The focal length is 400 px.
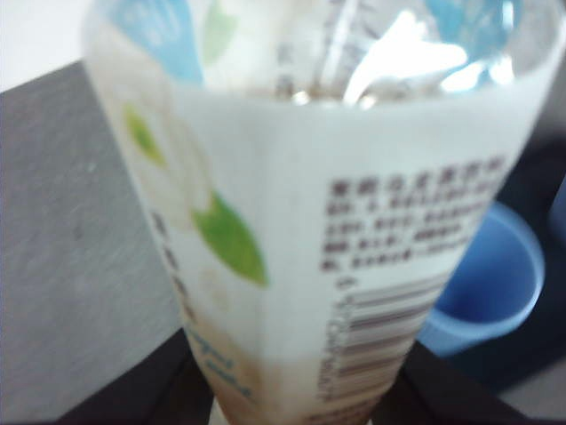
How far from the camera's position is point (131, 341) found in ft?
1.23

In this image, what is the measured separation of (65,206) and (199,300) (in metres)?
0.47

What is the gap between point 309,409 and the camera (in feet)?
0.21

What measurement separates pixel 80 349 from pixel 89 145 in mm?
261

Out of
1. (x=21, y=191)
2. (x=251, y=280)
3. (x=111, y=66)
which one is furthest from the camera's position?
(x=21, y=191)

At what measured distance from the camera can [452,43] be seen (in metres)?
0.14

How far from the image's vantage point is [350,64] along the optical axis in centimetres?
9.8

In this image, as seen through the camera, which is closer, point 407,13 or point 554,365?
point 407,13

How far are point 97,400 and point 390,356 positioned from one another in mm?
53

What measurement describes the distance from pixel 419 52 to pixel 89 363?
37.6cm

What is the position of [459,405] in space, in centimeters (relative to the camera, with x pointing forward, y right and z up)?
(6.9, 3.0, -3.3)

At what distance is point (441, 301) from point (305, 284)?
0.31 meters

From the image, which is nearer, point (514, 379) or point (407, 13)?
point (407, 13)

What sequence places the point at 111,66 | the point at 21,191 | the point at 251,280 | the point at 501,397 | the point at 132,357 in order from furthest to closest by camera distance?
the point at 21,191, the point at 132,357, the point at 501,397, the point at 111,66, the point at 251,280

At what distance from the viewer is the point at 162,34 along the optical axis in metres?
0.08

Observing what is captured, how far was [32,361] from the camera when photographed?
375mm

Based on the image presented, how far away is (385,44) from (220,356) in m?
0.09

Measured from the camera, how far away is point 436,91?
0.400 ft

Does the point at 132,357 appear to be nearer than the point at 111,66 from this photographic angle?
No

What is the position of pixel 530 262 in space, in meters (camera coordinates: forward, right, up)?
(0.241, 0.148, -0.030)

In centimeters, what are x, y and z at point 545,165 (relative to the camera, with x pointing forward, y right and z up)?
(40.7, 26.6, 4.7)

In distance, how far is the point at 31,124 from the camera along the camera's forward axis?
0.55 metres

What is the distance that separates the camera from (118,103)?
0.07 metres
